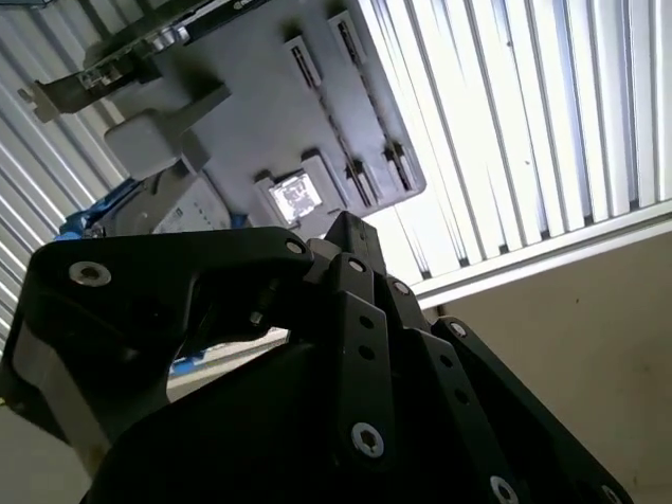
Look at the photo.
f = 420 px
(1) Is the separation between the surface at (479, 119) and the camera under 20 centimeters? Return JSON.
Solution: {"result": false}
(2) How far from the camera would you say the holder at (262, 93) is, in centimetres? Return JSON.
Solution: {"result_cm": 32.8}
(3) Is it the surface at (41, 255) or the surface at (280, 192) that's closer to the camera? Return JSON.
Solution: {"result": "surface at (41, 255)"}
(4) Depth to the surface at (58, 69), please. In centimetres, please. Return JSON.
Solution: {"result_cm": 32.7}
(5) What's the length of the vector from the surface at (175, 258) to the holder at (262, 93), in centimetres? Return JSON.
Solution: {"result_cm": 27.3}
